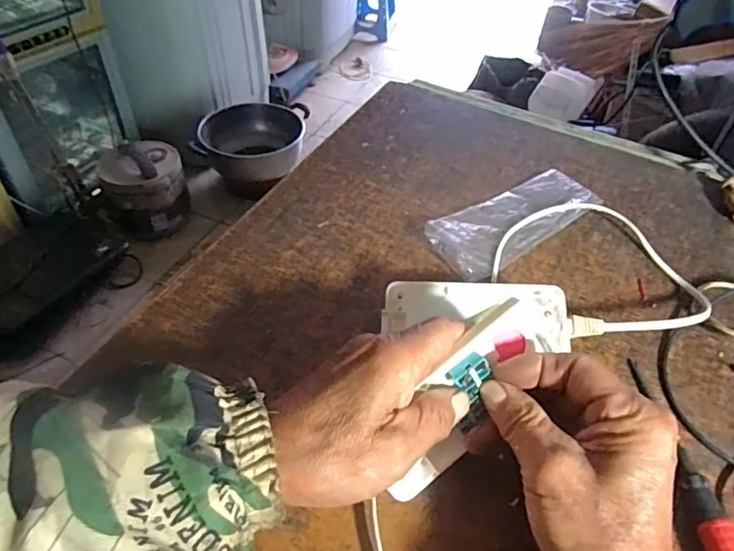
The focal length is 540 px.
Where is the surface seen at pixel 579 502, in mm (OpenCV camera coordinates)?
(94, 100, 240)

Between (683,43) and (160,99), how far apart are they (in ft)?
5.351

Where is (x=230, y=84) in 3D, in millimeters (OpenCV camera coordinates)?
(-438, -609, 1736)

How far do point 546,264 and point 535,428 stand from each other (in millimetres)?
216

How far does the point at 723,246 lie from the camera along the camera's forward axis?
48.6 cm

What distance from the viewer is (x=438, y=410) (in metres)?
0.277

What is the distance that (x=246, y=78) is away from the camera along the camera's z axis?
1824mm

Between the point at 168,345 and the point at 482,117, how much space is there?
418 mm

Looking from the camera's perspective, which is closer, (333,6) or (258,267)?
(258,267)

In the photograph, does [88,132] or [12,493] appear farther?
[88,132]

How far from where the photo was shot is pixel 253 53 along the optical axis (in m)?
1.837

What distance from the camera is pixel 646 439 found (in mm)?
245

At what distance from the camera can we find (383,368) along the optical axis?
25.9cm

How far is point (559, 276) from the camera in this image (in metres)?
0.447

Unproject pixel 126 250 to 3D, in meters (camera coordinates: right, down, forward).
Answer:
(-0.619, -0.063, 1.401)

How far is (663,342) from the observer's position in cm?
40.6

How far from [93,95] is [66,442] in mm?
1537

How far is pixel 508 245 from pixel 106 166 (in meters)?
1.284

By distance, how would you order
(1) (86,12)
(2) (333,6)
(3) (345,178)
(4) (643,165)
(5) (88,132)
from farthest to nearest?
(2) (333,6)
(5) (88,132)
(1) (86,12)
(4) (643,165)
(3) (345,178)

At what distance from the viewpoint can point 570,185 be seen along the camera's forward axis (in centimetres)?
51.9

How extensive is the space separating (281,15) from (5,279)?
1.391 m

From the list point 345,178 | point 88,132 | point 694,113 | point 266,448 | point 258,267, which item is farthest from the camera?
point 88,132

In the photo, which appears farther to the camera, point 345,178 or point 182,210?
point 182,210
